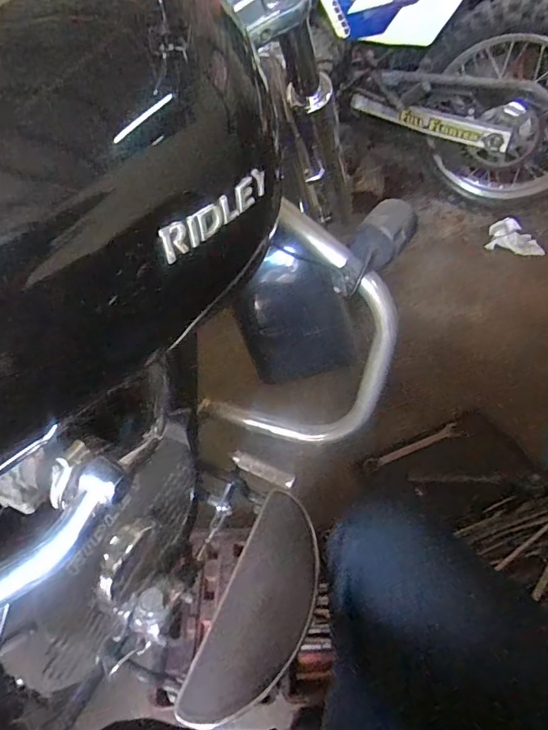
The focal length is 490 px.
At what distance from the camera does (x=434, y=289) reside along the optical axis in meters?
1.289

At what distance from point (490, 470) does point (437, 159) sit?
3.667 ft

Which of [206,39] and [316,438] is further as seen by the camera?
[316,438]

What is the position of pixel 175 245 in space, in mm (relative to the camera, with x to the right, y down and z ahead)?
(-53, -64, 265)

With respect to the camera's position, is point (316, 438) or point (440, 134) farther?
point (440, 134)

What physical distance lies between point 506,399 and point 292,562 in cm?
89.3

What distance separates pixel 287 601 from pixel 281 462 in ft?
1.417

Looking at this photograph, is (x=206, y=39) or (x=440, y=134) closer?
(x=206, y=39)

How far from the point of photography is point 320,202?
1.046 m

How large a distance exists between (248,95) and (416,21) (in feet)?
4.382

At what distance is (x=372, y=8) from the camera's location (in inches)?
53.30

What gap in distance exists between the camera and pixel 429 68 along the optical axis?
146.4cm

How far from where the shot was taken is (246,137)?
32.4 centimetres

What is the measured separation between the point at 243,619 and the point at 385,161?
1.694m

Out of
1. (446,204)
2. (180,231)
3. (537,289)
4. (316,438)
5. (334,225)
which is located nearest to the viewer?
(180,231)

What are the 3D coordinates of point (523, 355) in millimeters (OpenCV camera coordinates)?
(637, -24, 1222)

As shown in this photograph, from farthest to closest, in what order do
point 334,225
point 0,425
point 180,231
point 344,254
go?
point 334,225, point 344,254, point 0,425, point 180,231

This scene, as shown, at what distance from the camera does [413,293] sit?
4.312 feet

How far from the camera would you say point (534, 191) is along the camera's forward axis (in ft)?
5.340

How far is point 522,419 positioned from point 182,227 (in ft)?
4.209

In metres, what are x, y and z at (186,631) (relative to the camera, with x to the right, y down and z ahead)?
(-0.143, 0.437, 0.804)

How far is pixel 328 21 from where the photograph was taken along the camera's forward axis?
4.766 ft

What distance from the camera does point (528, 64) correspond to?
146.8 cm
